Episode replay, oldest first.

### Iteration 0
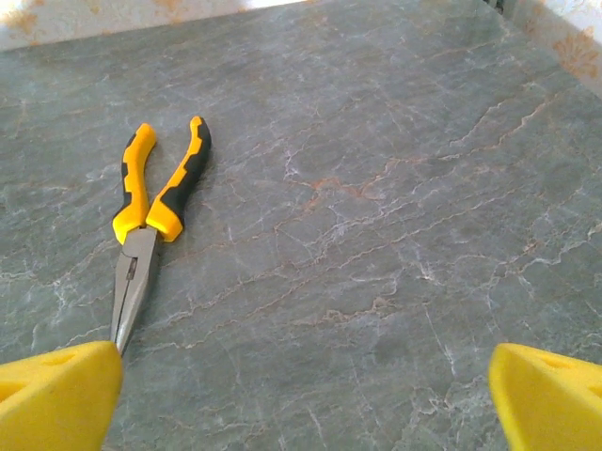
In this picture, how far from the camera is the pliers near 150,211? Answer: approx. 8 inches
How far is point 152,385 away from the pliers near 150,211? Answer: approx. 3 inches
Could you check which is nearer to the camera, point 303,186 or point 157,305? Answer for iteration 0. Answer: point 157,305
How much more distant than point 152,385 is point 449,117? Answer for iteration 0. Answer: approx. 4 inches

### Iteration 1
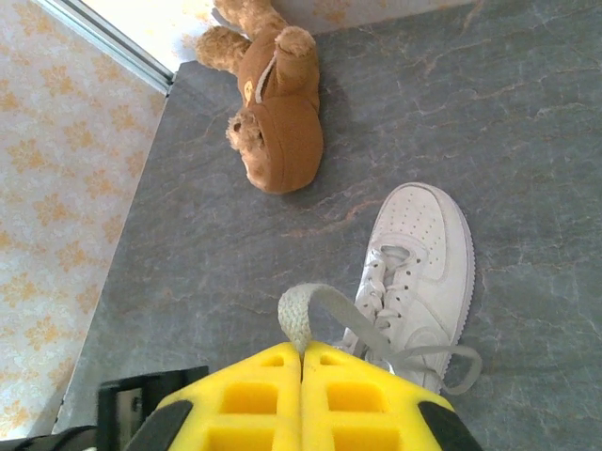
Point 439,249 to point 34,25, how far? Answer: approx. 28 inches
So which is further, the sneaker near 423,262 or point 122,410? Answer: the sneaker near 423,262
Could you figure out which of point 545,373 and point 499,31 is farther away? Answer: point 499,31
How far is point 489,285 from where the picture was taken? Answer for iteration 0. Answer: approx. 7 inches

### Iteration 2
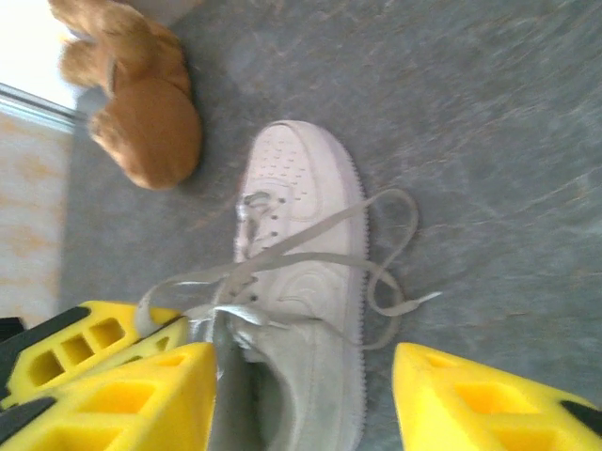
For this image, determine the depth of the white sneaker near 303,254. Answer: approx. 10 inches
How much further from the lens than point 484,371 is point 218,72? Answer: approx. 15 inches
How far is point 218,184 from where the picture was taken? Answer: approx. 17 inches

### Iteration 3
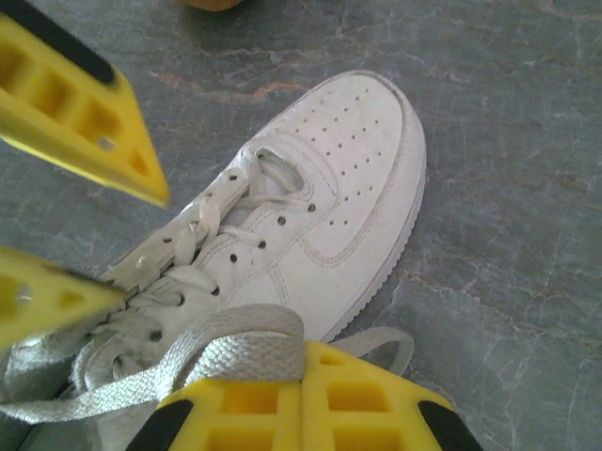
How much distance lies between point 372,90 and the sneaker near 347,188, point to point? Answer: approx. 2 inches

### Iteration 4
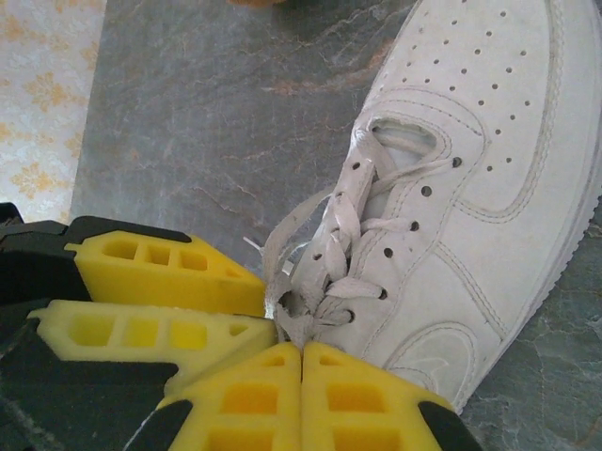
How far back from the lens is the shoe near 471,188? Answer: approx. 5 inches
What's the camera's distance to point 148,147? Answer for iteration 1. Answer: approx. 31 inches
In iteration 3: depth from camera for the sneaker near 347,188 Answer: approx. 6 inches
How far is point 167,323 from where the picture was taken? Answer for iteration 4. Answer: approx. 4 inches
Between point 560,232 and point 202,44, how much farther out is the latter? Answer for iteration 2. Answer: approx. 10 inches
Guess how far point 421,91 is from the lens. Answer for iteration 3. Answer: approx. 9 inches
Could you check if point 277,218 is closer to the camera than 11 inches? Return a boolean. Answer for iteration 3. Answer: true
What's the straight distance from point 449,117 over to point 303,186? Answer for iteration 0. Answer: approx. 5 inches
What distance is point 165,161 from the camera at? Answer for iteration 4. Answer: approx. 15 inches
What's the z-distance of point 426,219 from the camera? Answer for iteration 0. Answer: approx. 8 inches
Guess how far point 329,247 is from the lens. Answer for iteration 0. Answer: approx. 8 inches
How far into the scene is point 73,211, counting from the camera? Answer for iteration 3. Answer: approx. 10 inches
